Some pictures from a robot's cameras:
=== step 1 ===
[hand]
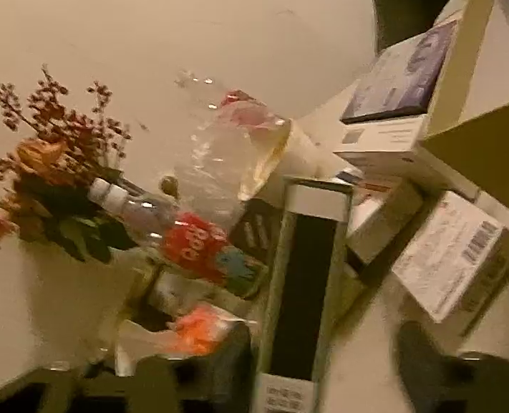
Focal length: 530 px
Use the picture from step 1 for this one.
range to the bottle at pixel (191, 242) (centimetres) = 59.0
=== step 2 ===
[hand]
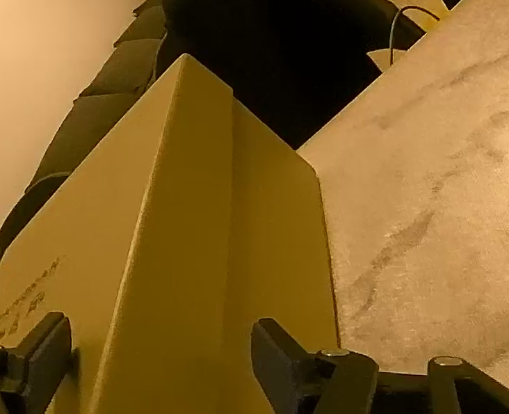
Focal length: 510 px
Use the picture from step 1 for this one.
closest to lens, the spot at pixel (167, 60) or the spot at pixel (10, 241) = spot at pixel (10, 241)
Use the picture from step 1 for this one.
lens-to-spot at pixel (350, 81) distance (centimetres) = 104.8
